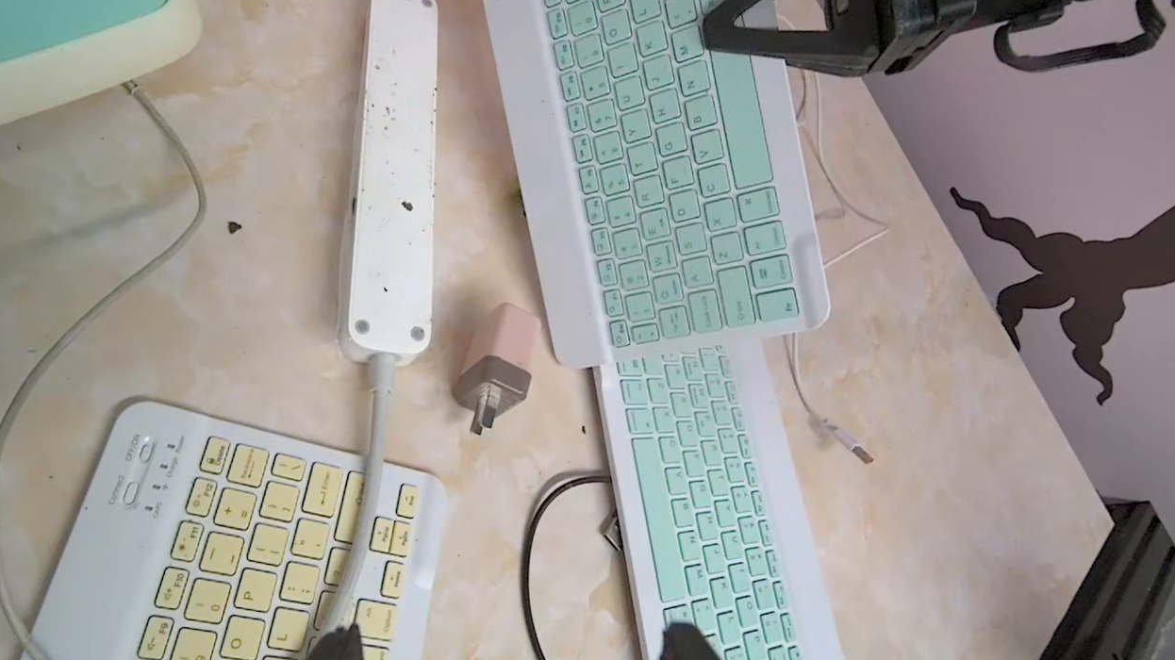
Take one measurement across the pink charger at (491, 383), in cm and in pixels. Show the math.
Physical span ≈ 6.5 cm
Opposite edges: (473, 433), (521, 307)
Span in the image = sqrt((521 - 473)^2 + (433 - 307)^2) = 135 px
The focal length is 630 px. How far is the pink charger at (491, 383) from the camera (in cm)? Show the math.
Distance from the camera = focal length * physical span / span in the image = 630 * 6.5 / 135 = 30.3 cm
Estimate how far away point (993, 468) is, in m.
0.55
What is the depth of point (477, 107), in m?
0.42
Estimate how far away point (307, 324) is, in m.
0.32
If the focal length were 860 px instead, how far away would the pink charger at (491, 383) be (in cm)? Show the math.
Distance from the camera = focal length * physical span / span in the image = 860 * 6.5 / 135 = 41.4 cm
